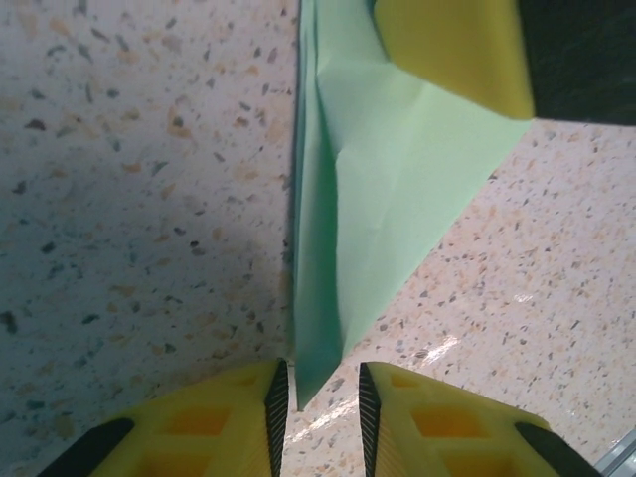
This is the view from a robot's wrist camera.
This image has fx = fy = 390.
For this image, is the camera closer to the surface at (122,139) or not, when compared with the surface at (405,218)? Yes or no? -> Yes
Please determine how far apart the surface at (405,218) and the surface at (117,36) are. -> 3.0 inches
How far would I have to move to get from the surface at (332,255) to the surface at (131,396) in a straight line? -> 2.2 inches
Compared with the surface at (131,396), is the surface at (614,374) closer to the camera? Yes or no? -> No
